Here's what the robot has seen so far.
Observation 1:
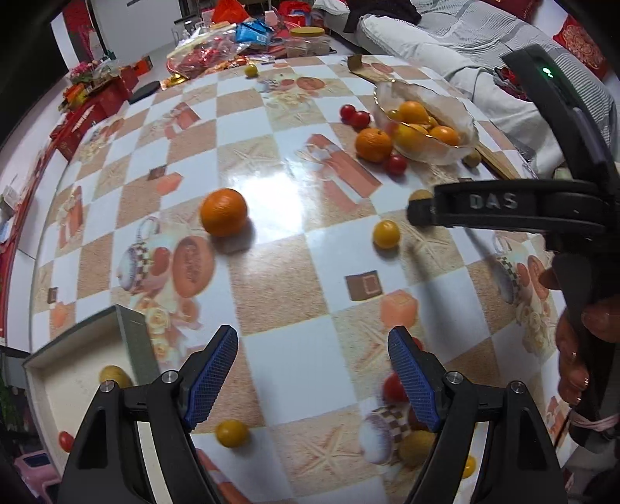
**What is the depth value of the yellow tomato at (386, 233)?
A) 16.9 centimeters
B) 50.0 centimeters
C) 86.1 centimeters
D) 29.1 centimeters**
A) 16.9 centimeters

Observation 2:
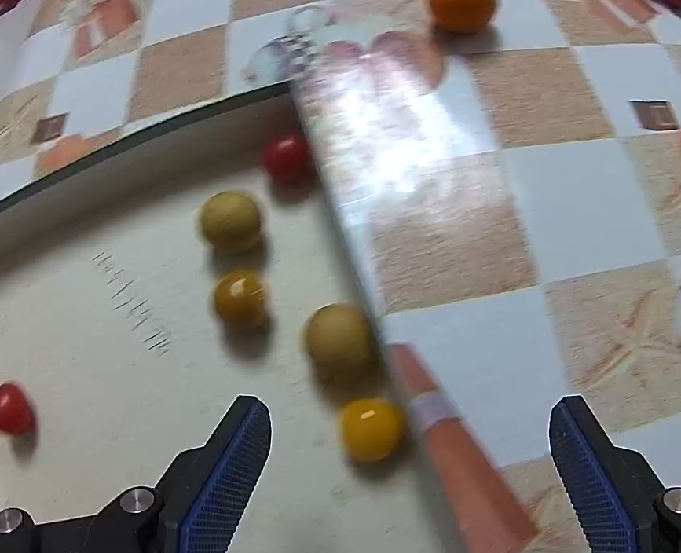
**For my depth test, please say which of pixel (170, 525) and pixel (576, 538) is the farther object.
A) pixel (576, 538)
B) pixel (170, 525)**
A) pixel (576, 538)

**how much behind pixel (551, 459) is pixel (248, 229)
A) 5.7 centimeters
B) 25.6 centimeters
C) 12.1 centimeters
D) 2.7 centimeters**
D) 2.7 centimeters

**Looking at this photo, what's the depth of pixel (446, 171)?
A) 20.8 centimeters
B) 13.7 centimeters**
A) 20.8 centimeters

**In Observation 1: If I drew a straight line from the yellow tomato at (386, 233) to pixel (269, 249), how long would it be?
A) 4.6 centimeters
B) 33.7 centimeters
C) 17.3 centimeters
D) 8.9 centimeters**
D) 8.9 centimeters

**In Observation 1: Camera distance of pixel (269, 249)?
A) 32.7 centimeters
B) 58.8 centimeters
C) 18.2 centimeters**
C) 18.2 centimeters

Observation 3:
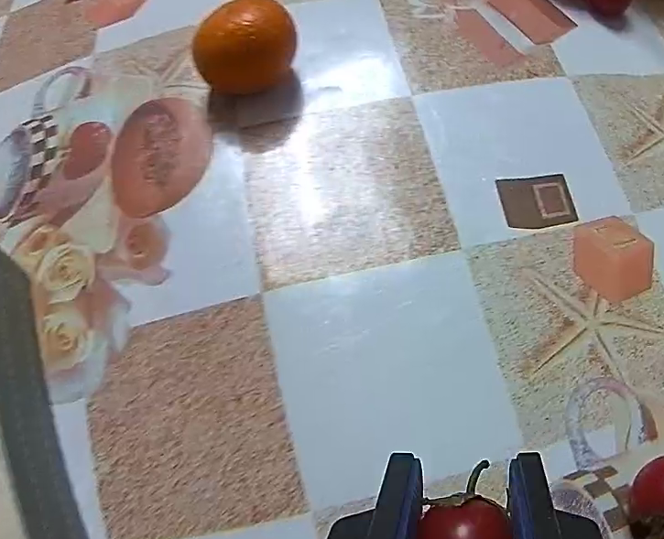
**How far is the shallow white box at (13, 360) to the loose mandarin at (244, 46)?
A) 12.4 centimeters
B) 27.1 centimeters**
A) 12.4 centimeters

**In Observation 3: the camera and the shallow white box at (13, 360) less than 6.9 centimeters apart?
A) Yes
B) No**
B) No

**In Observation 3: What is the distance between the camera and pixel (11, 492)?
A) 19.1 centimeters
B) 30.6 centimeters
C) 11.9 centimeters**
C) 11.9 centimeters

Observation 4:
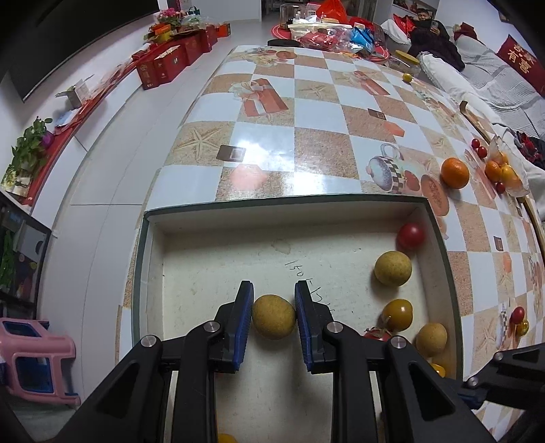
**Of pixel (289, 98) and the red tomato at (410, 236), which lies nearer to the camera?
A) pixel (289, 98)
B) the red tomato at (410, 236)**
B) the red tomato at (410, 236)

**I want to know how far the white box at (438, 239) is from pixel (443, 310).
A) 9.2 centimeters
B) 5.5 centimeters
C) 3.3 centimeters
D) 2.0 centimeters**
B) 5.5 centimeters

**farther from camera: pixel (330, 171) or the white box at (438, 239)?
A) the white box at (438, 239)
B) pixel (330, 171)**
B) pixel (330, 171)

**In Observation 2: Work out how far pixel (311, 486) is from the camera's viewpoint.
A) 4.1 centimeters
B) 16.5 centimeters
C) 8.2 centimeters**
B) 16.5 centimeters

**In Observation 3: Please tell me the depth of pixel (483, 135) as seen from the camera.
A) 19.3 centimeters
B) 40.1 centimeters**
A) 19.3 centimeters

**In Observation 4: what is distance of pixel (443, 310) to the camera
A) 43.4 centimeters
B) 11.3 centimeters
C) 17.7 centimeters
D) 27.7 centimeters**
B) 11.3 centimeters

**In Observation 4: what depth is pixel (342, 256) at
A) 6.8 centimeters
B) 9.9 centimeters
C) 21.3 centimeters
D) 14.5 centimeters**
D) 14.5 centimeters

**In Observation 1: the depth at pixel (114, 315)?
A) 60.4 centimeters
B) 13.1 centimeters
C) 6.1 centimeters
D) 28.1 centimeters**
B) 13.1 centimeters

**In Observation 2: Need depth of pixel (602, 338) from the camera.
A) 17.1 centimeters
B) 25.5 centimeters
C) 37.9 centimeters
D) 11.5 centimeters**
A) 17.1 centimeters

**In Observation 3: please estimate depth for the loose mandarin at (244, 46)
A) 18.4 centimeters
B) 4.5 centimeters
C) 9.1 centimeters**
A) 18.4 centimeters

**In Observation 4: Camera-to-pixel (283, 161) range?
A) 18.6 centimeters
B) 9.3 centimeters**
A) 18.6 centimeters

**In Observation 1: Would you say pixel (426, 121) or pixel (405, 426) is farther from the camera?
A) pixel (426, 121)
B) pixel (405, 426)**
A) pixel (426, 121)

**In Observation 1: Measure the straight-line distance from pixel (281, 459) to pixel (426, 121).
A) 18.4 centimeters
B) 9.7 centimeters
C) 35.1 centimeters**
C) 35.1 centimeters

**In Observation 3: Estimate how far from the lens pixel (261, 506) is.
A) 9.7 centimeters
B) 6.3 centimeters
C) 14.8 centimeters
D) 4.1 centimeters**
C) 14.8 centimeters

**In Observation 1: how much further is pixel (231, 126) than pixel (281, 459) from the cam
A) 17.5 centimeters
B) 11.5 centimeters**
B) 11.5 centimeters

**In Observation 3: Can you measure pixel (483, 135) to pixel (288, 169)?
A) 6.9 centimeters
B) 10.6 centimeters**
A) 6.9 centimeters

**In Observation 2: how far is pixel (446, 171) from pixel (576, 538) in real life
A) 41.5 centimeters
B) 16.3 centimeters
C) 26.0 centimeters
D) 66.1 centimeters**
B) 16.3 centimeters

